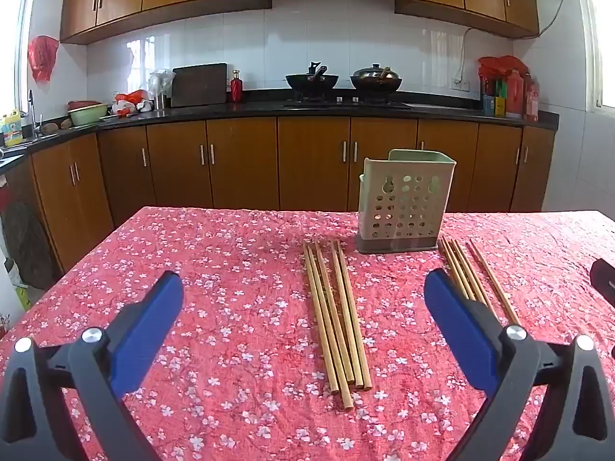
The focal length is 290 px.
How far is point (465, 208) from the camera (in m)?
1.658
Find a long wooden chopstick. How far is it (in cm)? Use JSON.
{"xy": [347, 399], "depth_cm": 19.2}
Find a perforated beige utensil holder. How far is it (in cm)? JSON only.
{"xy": [404, 190], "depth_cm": 38.6}
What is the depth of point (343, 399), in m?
0.193
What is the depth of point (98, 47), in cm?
176.2
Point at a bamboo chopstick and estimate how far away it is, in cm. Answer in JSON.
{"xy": [344, 269], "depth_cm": 37.7}
